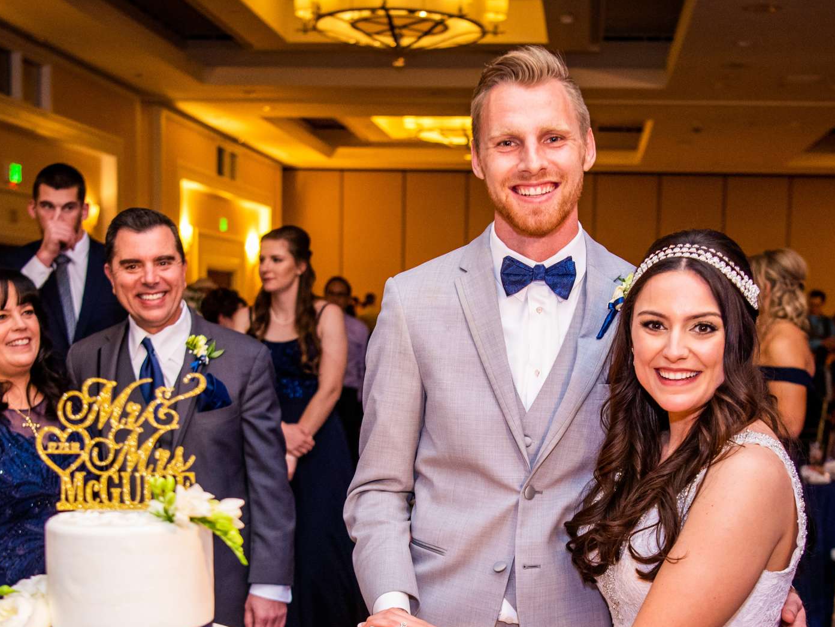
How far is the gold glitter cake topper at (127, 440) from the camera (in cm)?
140.8
